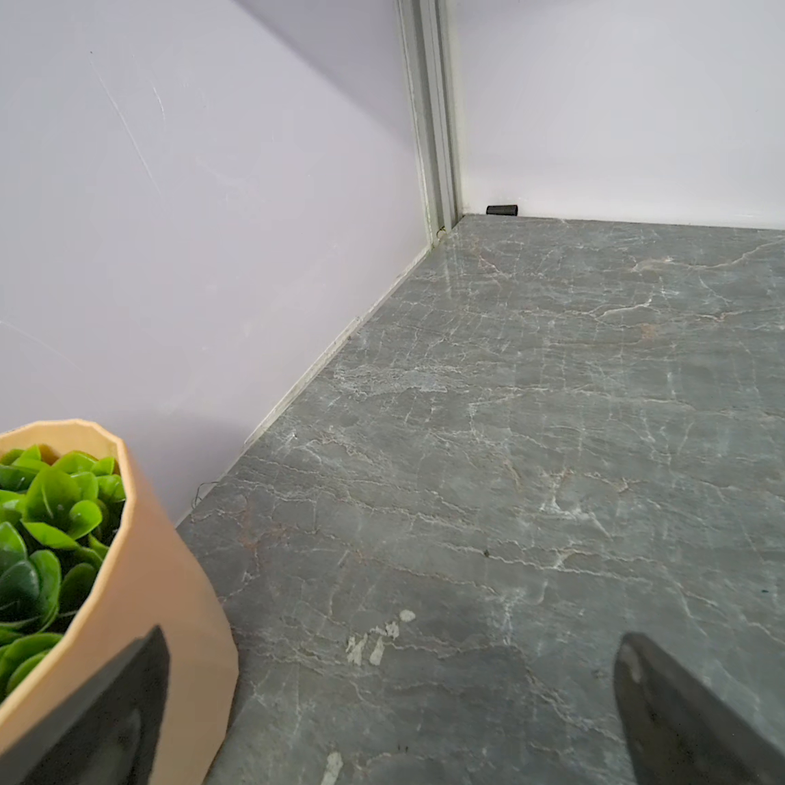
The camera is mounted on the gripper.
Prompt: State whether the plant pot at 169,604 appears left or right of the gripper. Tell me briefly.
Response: left

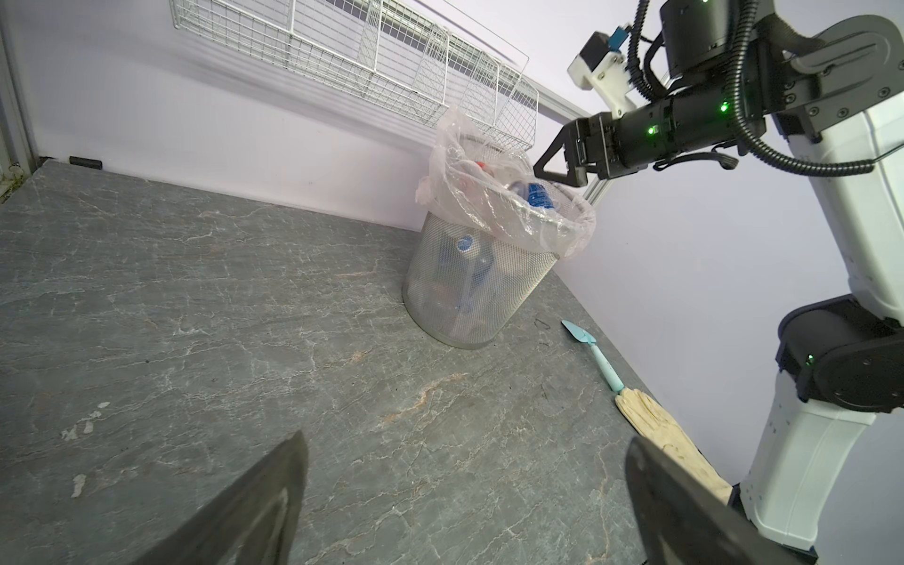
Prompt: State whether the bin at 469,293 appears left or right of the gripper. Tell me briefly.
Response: right

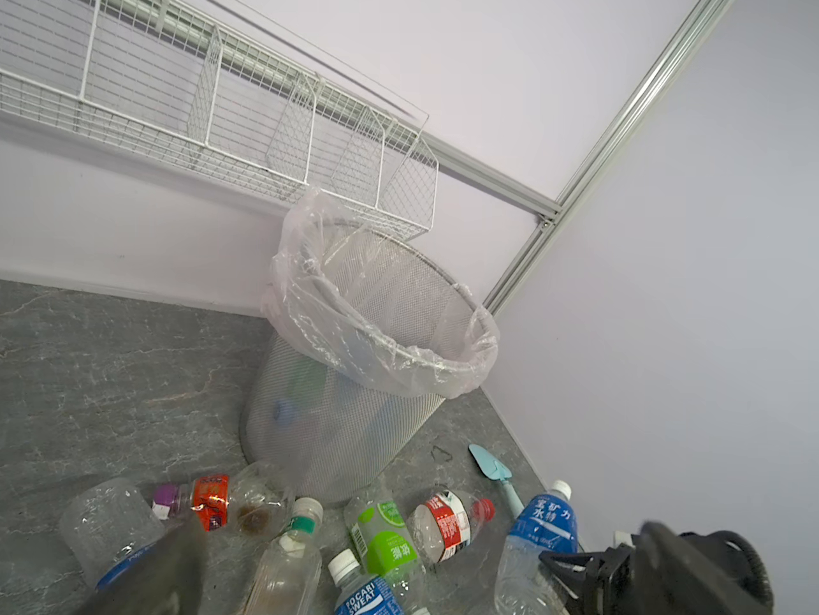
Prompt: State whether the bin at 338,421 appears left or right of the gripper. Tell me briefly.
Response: left

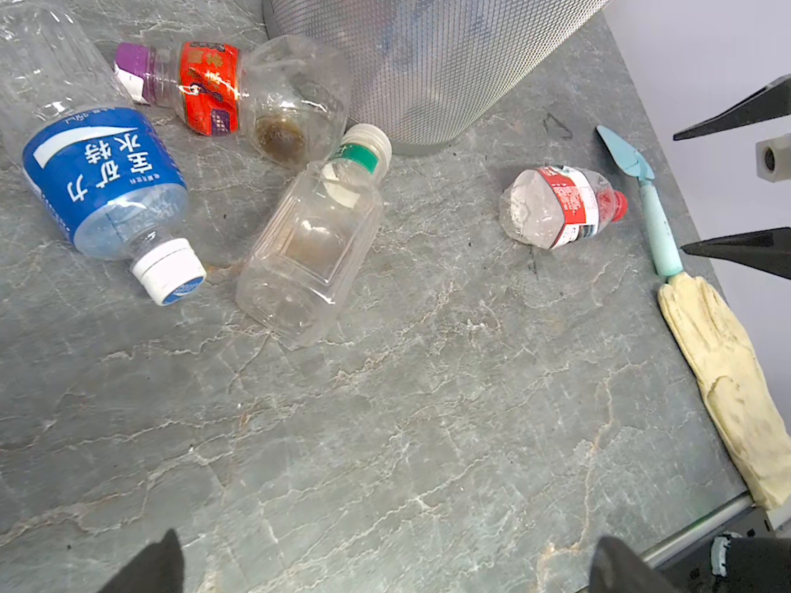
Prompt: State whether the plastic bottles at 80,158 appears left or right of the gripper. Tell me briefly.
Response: left

